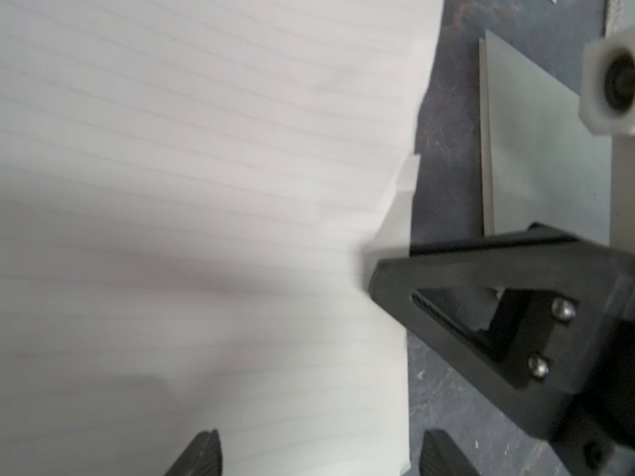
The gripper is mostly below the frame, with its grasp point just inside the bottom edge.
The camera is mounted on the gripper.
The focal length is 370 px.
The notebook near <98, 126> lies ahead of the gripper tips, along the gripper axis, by 1.9 in.
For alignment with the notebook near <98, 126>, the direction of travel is left.
